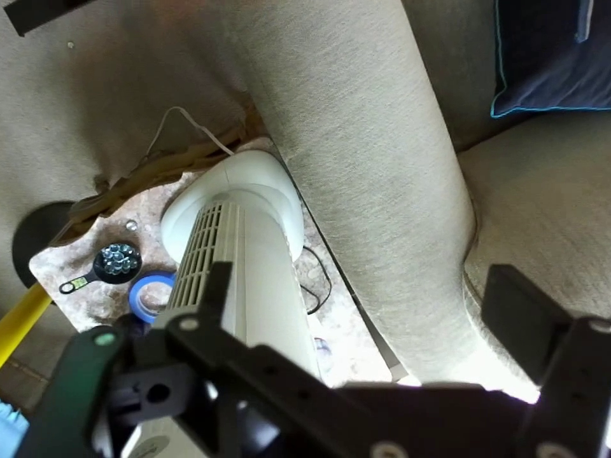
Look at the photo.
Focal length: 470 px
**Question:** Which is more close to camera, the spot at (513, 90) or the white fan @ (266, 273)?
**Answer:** white fan @ (266, 273)

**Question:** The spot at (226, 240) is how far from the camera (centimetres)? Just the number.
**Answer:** 53.9

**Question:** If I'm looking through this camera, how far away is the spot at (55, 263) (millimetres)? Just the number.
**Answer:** 859

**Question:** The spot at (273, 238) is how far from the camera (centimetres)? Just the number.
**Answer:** 62.7

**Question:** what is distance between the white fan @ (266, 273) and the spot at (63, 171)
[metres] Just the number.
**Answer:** 1.082

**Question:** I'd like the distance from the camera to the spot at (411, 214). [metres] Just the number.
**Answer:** 0.796

